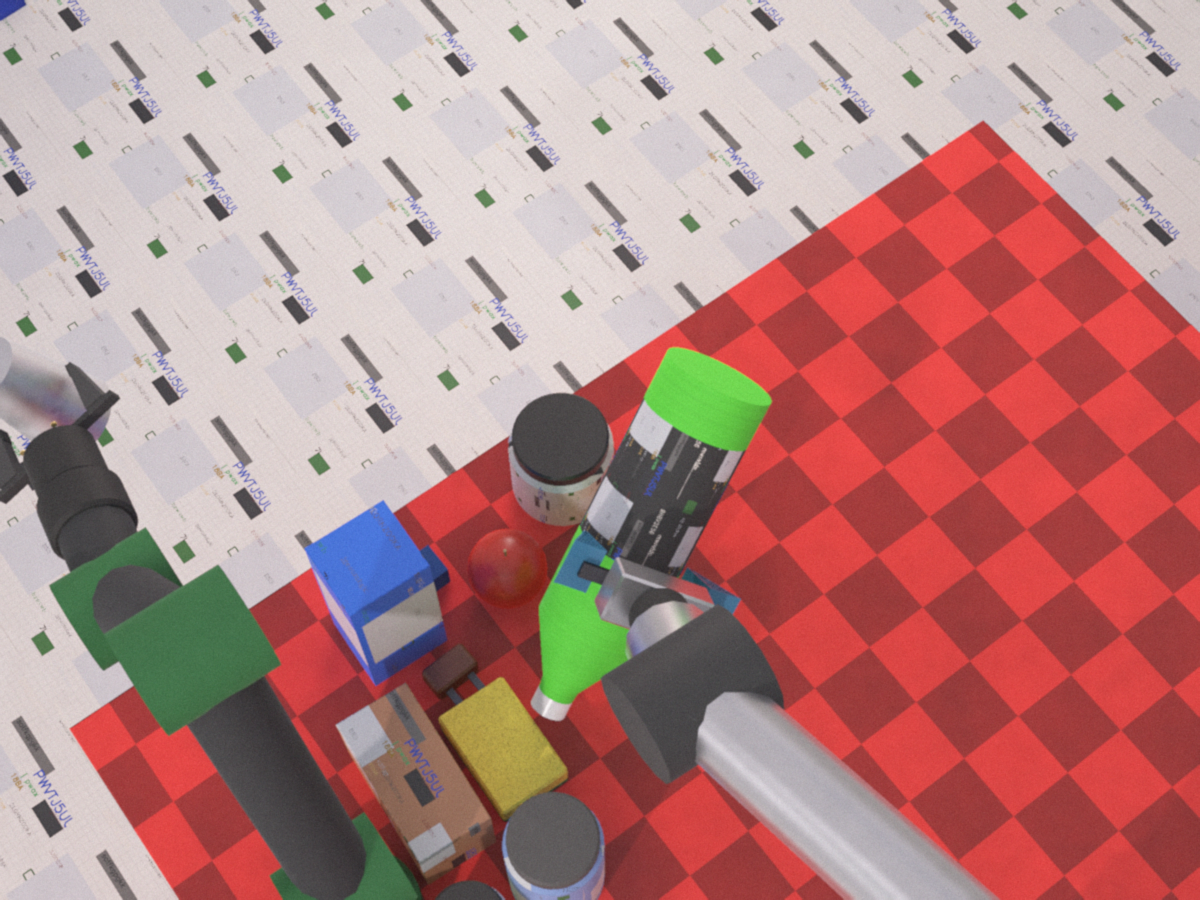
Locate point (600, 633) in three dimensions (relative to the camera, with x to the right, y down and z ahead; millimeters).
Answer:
(0, 141, 1376)

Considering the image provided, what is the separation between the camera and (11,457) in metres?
1.434

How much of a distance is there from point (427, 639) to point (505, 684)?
7.5 centimetres

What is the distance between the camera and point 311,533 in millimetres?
2219

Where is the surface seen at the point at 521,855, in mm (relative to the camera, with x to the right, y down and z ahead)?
(-57, 293, 1291)

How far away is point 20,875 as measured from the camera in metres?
2.040

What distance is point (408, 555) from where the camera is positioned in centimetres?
135.0

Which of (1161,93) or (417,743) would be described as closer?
(417,743)

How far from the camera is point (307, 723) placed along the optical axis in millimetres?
1471

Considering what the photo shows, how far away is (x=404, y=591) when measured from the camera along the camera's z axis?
4.449 feet

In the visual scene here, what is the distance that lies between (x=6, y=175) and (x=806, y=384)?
1342mm

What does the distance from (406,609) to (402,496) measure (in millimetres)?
860

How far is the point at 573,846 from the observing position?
1.294m

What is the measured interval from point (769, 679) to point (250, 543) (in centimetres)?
117.3

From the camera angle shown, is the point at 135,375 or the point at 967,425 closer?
the point at 967,425

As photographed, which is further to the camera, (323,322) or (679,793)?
(323,322)

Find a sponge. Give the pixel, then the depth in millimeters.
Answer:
[503,748], 1432 millimeters

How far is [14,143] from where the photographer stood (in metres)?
2.467
